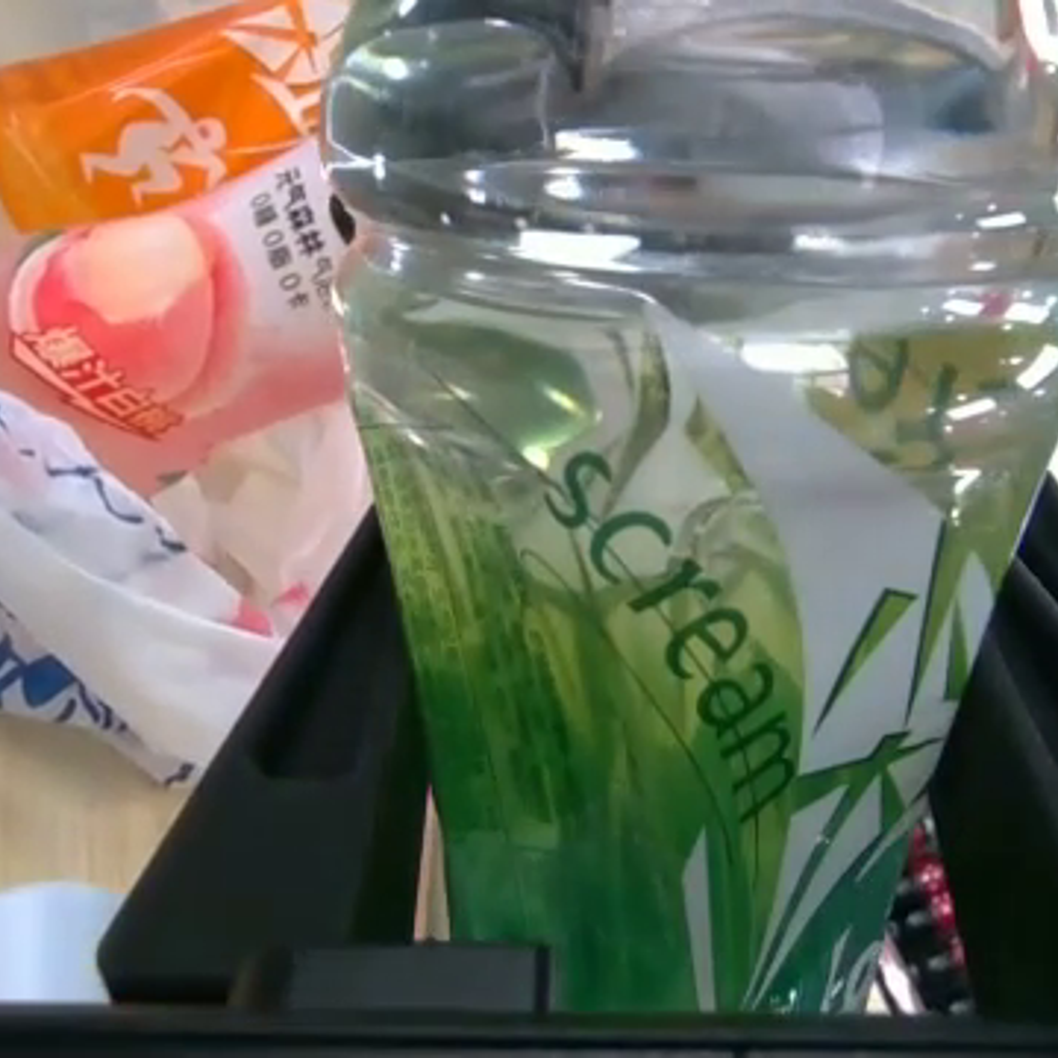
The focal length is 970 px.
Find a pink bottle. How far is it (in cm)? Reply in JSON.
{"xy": [148, 318], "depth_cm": 21.4}
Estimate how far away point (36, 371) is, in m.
0.211
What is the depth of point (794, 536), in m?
0.076
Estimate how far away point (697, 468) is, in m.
0.073
